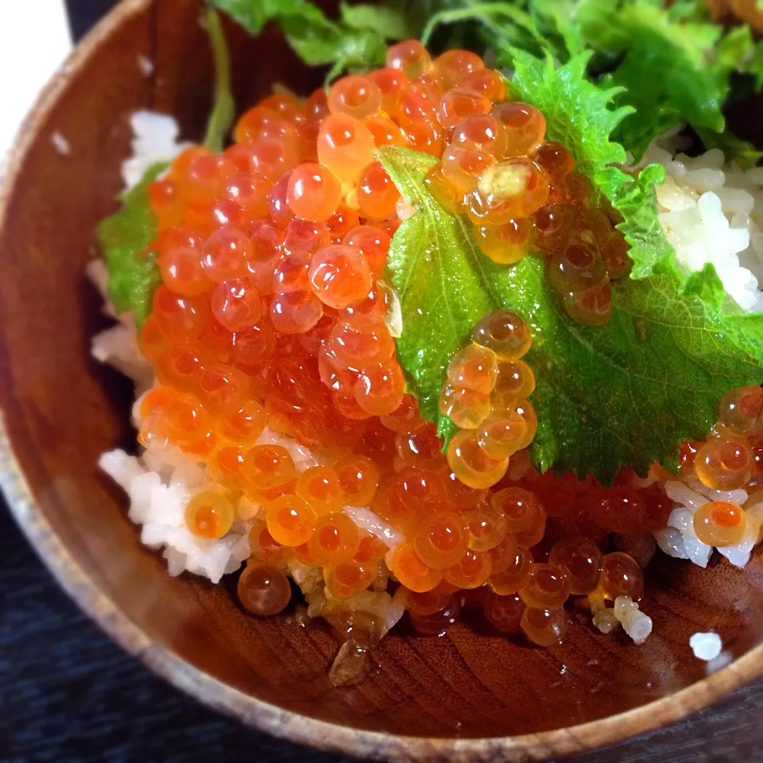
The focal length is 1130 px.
measured distance the salmon roe @ [342, 384] to the green shiso leaf @ [595, 148]	1.5 inches
est. distance point [472, 236] to point [343, 54]	1.5 inches
farther target (point [665, 626], point [343, 54])	point [343, 54]
depth of the salmon roe @ [342, 384]	4.8 inches
the green shiso leaf @ [595, 148] camera distance	4.7 inches
range point [665, 626] to point [217, 371]	2.3 inches
point [217, 371] z distance from camera	5.0 inches
camera-to-point [472, 236] distance	4.9 inches
